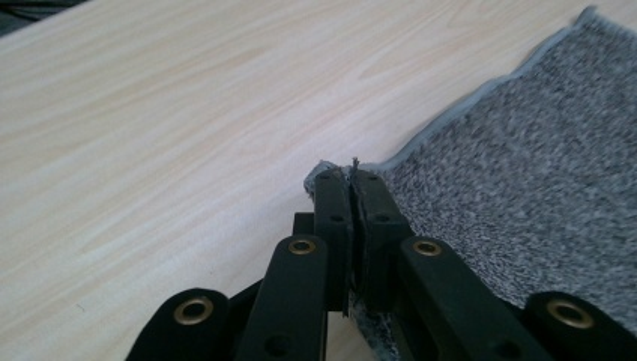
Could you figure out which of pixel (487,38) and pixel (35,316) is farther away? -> Pixel (487,38)
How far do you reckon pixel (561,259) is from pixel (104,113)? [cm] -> 26.0 cm
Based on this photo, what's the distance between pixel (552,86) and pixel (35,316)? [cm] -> 30.1 cm
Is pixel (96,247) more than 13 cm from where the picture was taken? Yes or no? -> Yes
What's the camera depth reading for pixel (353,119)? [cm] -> 19.0 cm
